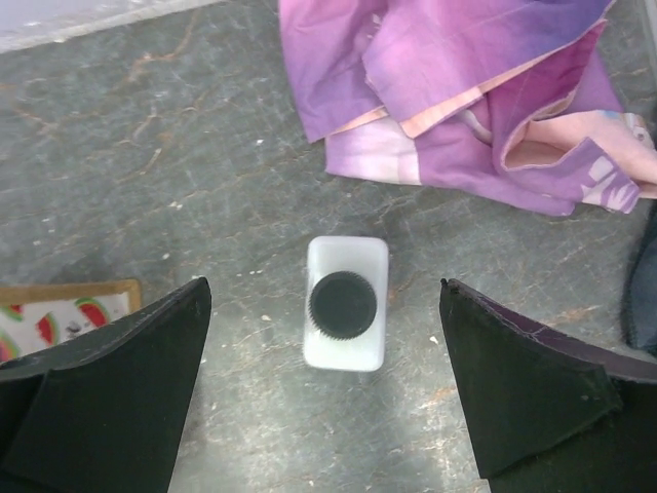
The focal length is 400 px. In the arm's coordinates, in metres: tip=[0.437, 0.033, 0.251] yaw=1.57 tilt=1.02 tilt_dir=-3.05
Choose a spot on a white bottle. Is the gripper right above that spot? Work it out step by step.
White bottle: at (347, 266)
Spot straight below the gripper: (340, 294)
Error right in the picture ≈ 0.003 m
Error up in the picture ≈ 0.016 m
Picture right, in the arm's axes = (cos(yaw), sin(yaw)) = (cos(1.57), sin(1.57)) = (0.001, 1.000)
Picture up, in the arm's axes = (-sin(yaw), cos(yaw)) = (-1.000, 0.001)
Move = error right × picture right + error up × picture up = 0.003 × (0.001, 1.000) + 0.016 × (-1.000, 0.001) = (-0.016, 0.003) m
New position = tip + move = (0.437, 0.033) + (-0.016, 0.003) = (0.421, 0.036) m
Length of the move = √((-0.016)² + 0.003²) = 0.016 m
Lined up (within 0.02 m)? 0.016 < 0.02, so yes
